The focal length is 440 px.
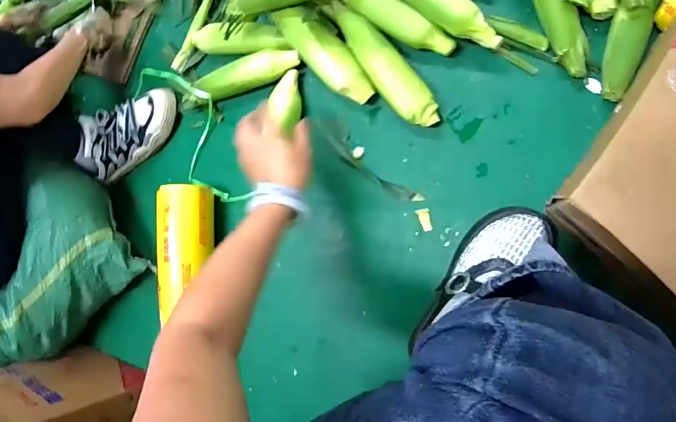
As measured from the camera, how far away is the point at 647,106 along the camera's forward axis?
32.5 cm

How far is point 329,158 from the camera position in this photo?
663mm

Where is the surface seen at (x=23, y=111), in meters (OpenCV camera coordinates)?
(-0.472, -0.145, 0.523)

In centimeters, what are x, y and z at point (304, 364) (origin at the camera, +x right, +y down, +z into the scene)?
(-5.3, 24.0, 66.0)

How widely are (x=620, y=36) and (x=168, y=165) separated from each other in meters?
0.770

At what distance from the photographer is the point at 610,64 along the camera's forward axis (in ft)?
1.584

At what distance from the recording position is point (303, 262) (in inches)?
26.86

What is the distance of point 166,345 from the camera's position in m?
0.305

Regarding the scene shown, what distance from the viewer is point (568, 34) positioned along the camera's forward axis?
0.501 meters

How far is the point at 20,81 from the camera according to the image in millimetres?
512

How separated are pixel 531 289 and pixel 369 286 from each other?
302mm

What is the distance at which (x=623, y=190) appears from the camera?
13.26 inches

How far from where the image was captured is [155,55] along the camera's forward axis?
79.8cm

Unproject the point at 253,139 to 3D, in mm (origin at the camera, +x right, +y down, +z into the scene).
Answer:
(-105, -88, 539)
